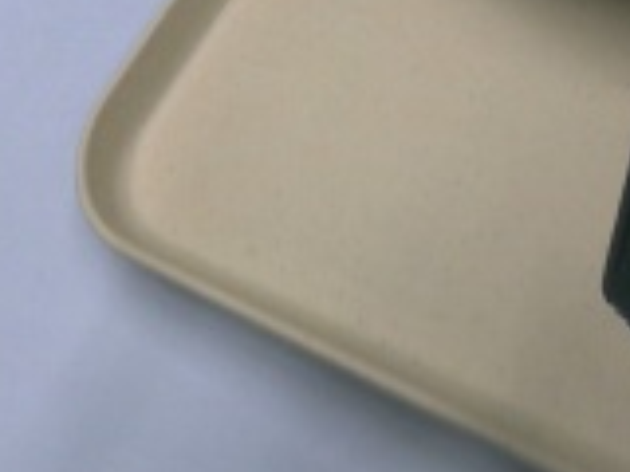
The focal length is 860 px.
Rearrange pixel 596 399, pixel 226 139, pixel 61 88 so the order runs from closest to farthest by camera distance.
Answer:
pixel 596 399, pixel 226 139, pixel 61 88

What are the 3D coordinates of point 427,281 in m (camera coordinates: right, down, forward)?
(0.021, 0.008, 0.172)

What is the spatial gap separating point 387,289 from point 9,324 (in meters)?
0.094

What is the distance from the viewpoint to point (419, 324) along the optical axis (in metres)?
0.167

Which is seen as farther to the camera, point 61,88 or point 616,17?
point 61,88

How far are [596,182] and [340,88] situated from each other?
2.36 inches

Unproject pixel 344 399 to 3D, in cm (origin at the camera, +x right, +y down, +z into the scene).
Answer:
(0.5, 3.1, 16.7)

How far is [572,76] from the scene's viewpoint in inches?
7.21

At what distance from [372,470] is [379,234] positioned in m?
0.047

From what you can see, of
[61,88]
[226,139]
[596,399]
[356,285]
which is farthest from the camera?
[61,88]

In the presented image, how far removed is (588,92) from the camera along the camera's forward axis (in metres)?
0.180

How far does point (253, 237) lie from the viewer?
0.188m

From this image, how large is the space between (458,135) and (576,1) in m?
0.040

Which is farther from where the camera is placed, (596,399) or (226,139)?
(226,139)

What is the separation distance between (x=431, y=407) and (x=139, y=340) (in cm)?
6.9

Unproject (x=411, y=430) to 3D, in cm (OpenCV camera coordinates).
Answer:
(1.6, 3.5, 16.1)

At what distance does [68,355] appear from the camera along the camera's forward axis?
0.630 feet

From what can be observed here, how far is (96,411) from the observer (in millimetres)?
183

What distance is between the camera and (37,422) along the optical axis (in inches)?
7.34

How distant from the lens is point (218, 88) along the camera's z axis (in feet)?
0.698

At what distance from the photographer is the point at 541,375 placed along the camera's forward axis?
157 millimetres

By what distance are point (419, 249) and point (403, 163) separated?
2.1 centimetres

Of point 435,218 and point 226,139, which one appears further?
point 226,139
